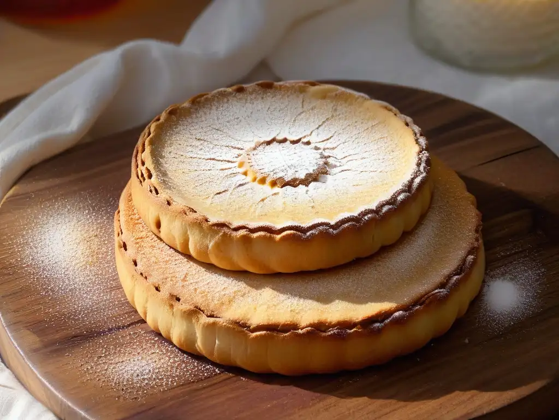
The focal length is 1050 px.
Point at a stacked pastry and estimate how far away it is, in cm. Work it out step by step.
Location: (296, 230)
Edges: (120, 205), (483, 255)
Span in the image = √((483 - 120)² + (255 - 205)²) = 366 px
Real span ≈ 19.1 cm
Depth = focal length × real span / span in the image = 1050 × 19.1 / 366 = 54.8 cm
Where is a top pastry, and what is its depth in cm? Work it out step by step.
Location: (281, 176)
Edges: (134, 178), (428, 171)
Span in the image = √((428 - 134)² + (178 - 171)²) = 294 px
Real span ≈ 16.0 cm
Depth = focal length × real span / span in the image = 1050 × 16.0 / 294 = 57.1 cm
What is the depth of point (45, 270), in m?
0.59
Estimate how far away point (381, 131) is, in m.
0.61
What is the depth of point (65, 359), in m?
0.54
